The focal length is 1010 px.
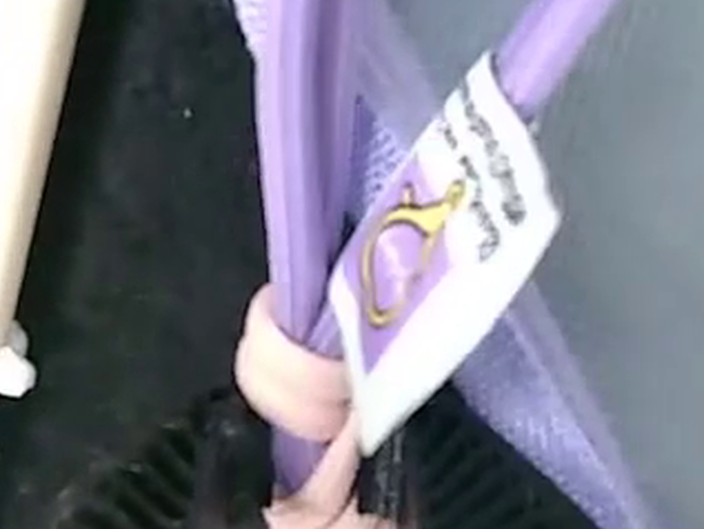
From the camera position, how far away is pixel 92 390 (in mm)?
144

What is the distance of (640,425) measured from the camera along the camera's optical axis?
0.500ft

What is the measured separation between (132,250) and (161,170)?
0.040 feet

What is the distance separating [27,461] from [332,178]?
7.1 centimetres

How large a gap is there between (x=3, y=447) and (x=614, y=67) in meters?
0.10

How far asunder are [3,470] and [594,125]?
0.10 metres

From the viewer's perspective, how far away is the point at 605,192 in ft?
0.46

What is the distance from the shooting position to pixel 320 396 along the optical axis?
120 millimetres

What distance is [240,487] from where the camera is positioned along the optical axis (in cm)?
12.2

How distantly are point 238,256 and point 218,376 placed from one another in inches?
0.77

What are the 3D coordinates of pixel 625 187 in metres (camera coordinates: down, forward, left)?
(-0.011, 0.139, -0.038)

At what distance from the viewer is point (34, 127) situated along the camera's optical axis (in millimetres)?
126

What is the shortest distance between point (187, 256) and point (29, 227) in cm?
2.1

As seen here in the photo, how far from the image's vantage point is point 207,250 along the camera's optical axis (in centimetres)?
13.7

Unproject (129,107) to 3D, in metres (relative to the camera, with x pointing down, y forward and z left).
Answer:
(-0.020, 0.132, 0.029)

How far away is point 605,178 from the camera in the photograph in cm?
13.9

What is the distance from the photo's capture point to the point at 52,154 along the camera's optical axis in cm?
13.6

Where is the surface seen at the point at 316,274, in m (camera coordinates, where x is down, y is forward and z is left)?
(0.001, 0.117, 0.004)
